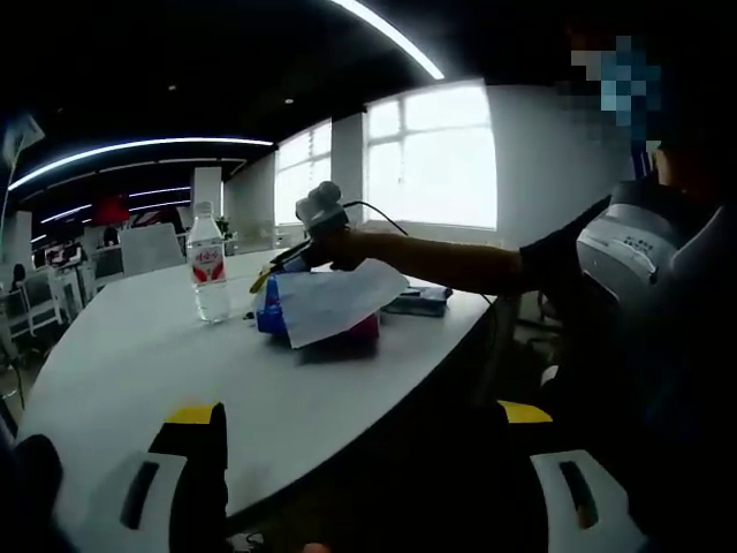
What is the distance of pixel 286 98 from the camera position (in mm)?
2749

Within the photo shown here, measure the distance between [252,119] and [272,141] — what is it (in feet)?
3.196

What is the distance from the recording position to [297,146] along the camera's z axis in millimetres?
3973

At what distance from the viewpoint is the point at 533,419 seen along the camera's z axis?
6.9cm

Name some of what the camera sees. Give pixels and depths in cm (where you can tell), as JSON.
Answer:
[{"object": "bottle", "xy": [209, 277], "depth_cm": 29.1}, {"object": "white paper sheet", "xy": [336, 302], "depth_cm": 25.6}, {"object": "blue pack", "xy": [272, 315], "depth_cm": 25.3}, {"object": "white table", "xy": [138, 369]}]

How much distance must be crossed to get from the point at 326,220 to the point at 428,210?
8.467 feet

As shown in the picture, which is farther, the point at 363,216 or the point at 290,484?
the point at 363,216

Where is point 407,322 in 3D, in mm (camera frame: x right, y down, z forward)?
(57, 43, 330)

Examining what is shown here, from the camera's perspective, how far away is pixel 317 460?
0.120 meters

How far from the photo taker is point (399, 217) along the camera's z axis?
2977 millimetres

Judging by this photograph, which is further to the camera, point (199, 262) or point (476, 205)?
point (476, 205)

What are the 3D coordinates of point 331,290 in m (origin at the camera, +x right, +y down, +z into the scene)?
(-0.038, 0.001, 0.266)

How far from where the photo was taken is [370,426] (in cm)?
15.0

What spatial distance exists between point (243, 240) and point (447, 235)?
2.483 meters

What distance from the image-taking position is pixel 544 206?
67.87 inches

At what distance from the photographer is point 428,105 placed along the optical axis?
2.265m

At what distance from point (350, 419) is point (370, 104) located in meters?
3.844

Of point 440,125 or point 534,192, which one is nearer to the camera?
point 534,192
